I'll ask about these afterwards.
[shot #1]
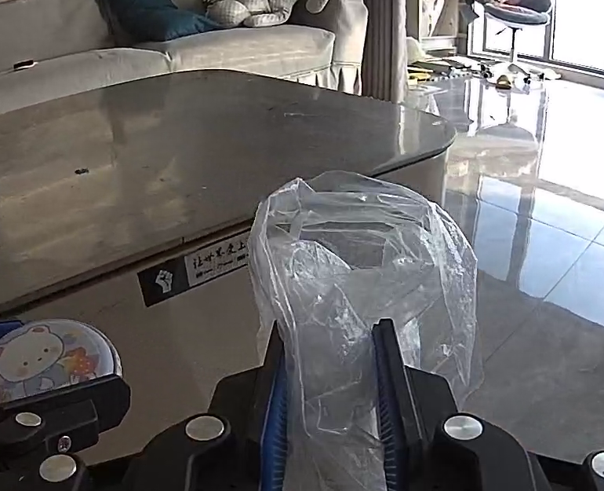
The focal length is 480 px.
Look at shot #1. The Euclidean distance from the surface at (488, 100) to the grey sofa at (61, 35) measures 218.3 centimetres.
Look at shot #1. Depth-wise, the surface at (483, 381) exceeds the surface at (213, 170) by 30.4 centimetres.
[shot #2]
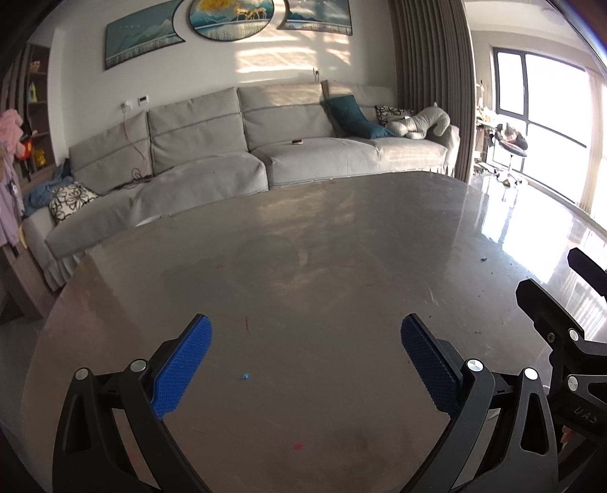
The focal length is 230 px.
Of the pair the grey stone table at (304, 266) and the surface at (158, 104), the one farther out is the surface at (158, 104).
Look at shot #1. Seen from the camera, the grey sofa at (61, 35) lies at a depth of 167.5 centimetres.
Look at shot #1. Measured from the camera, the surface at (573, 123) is 207.7 centimetres away.
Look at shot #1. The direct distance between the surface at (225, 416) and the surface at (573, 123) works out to 249.0 centimetres.
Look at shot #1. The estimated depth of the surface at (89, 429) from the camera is 11.8 centimetres.
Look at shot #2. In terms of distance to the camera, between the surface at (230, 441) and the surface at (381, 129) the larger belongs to the surface at (381, 129).
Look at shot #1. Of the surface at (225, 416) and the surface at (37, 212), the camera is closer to the surface at (225, 416).
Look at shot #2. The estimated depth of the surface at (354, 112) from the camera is 161.0 centimetres.
